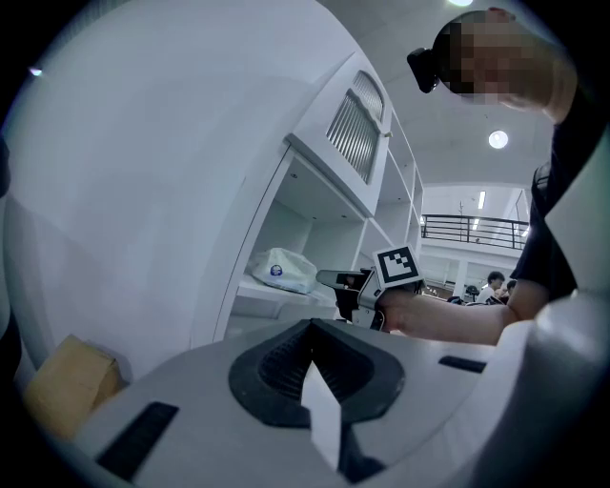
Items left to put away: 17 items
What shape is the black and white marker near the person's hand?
The marker is square.

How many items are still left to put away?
There are 17 items left to put away.

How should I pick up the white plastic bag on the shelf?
Gently, supporting it from underneath.

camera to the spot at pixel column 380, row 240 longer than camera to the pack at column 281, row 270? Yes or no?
yes

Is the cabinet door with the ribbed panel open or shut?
The cabinet door with the ribbed panel is open.

